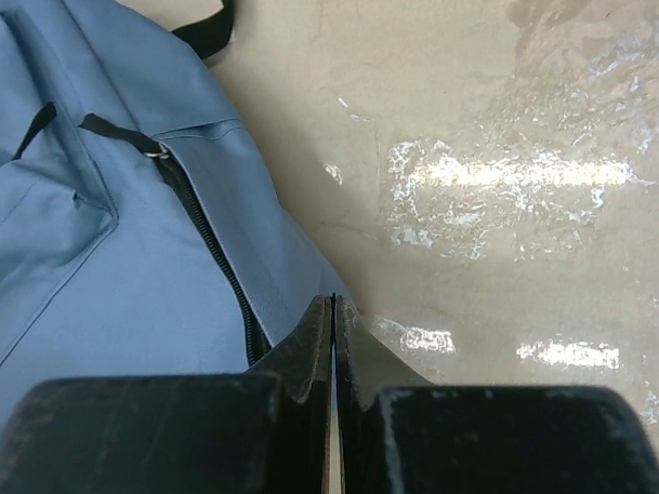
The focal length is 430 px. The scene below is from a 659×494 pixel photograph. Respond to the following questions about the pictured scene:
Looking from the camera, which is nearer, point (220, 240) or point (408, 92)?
point (220, 240)

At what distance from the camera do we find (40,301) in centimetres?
24.2

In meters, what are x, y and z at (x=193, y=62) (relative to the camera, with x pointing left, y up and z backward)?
(0.087, 0.118, -0.274)

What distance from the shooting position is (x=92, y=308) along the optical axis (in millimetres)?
239

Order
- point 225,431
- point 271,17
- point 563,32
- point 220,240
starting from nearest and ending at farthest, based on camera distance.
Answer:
point 225,431, point 220,240, point 563,32, point 271,17

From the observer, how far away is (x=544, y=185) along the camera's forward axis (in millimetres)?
269

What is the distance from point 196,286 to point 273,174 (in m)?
0.133

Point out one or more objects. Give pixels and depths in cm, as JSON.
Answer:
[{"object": "bag", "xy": [91, 269], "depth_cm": 23.8}]

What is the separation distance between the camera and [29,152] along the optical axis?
23.9 centimetres

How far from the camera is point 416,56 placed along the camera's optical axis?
0.956 ft

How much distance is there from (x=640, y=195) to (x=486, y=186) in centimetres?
8.9

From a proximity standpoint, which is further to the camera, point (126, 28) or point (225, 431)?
point (126, 28)

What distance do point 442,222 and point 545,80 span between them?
11.0 centimetres

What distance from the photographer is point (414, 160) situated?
295 millimetres

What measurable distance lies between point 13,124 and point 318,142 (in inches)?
7.33

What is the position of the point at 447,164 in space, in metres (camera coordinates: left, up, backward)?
(-0.080, 0.056, -0.288)

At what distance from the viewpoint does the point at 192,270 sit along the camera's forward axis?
0.225 metres

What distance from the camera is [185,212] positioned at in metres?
0.225
